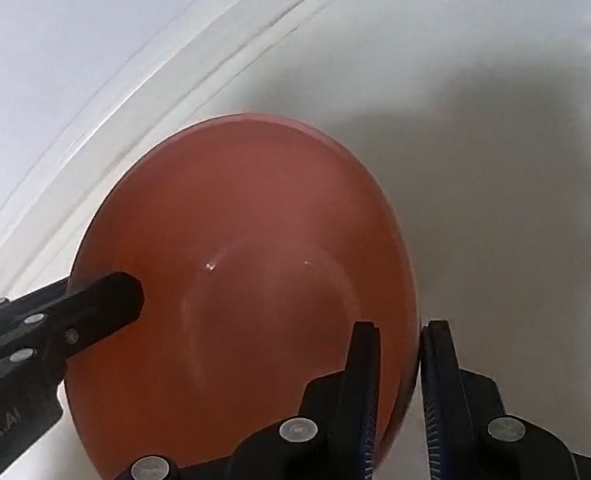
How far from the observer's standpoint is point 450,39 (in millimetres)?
312

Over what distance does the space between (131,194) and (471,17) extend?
0.900 ft

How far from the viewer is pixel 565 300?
0.213m

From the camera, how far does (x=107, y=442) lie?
14.3 centimetres

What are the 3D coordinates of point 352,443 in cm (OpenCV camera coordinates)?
(0.8, 3.5, 7.8)

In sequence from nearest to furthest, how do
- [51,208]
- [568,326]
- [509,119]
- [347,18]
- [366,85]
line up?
[568,326] < [509,119] < [366,85] < [347,18] < [51,208]

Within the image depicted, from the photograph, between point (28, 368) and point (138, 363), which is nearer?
point (28, 368)

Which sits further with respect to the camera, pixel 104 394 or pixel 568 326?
pixel 568 326

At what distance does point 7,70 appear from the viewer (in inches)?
13.80

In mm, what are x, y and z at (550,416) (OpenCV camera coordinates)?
(116, 87, 197)

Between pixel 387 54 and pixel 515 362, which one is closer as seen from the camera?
pixel 515 362

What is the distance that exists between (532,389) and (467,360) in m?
0.036

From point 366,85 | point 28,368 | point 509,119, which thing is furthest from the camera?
point 366,85

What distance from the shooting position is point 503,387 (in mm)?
214

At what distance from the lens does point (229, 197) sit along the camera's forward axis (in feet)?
0.545

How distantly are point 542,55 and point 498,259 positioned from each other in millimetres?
144

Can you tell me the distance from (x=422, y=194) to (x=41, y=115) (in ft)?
1.129

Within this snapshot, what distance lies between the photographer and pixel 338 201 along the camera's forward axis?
145 mm

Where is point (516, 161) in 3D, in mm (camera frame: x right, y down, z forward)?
(124, -44, 254)

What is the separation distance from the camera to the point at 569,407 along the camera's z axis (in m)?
0.194

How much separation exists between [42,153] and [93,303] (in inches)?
13.58

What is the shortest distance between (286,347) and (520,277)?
0.450ft

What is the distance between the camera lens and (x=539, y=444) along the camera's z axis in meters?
0.066
